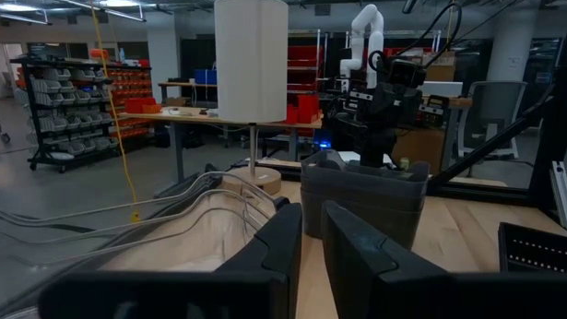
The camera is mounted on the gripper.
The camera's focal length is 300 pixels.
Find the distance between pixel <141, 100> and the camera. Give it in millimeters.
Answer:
3409
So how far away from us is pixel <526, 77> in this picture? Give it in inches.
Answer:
168.3
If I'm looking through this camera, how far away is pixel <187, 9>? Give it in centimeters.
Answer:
521.3
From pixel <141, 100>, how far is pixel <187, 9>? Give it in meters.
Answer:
2.642
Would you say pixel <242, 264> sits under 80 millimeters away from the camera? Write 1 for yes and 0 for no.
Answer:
1
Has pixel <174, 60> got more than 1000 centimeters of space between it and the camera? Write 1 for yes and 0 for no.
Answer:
0
